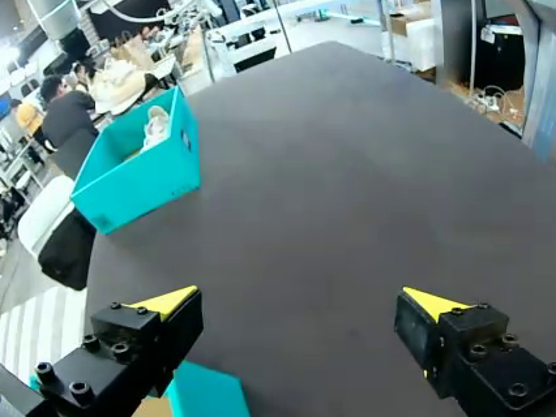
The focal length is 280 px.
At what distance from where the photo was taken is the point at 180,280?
17.48 inches

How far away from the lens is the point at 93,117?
173.2cm

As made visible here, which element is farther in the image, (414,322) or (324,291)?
(324,291)

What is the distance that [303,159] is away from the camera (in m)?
0.550

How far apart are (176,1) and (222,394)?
6.882 metres

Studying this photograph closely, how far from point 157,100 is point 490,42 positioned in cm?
219.8

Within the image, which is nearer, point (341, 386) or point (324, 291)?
point (341, 386)

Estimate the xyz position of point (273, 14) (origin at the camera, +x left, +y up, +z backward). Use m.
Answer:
(0.072, 1.617, -1.907)

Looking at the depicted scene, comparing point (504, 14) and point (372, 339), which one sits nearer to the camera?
point (372, 339)

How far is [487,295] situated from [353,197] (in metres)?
0.265

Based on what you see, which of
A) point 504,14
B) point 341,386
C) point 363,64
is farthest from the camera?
point 504,14

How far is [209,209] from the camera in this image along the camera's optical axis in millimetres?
541

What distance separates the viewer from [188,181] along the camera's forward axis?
581mm

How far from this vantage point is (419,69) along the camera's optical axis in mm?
1820

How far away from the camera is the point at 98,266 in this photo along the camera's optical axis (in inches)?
21.06

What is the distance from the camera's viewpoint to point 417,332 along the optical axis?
87 millimetres

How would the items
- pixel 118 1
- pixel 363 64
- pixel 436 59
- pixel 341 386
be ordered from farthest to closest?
1. pixel 118 1
2. pixel 436 59
3. pixel 363 64
4. pixel 341 386

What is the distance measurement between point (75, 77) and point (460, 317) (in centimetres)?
405.9

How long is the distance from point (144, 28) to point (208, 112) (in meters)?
6.071

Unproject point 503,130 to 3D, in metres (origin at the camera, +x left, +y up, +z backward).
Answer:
(-0.472, 0.156, -0.421)

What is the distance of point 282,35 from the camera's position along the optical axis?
3691mm

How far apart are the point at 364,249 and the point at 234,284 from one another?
202 millimetres

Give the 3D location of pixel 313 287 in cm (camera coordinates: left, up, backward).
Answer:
(-4.8, -10.9, -36.7)
